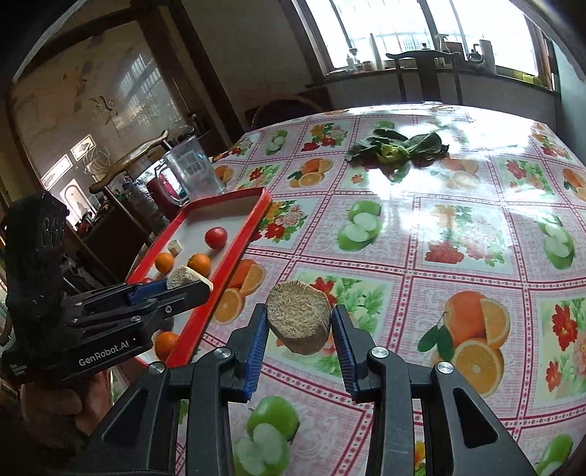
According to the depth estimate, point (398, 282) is 7 inches from the camera.
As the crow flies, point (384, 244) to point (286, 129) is 16 inches.
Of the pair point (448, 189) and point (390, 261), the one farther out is point (448, 189).
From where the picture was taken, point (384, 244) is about 9 inches away.
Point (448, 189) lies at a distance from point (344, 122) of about 11 inches.
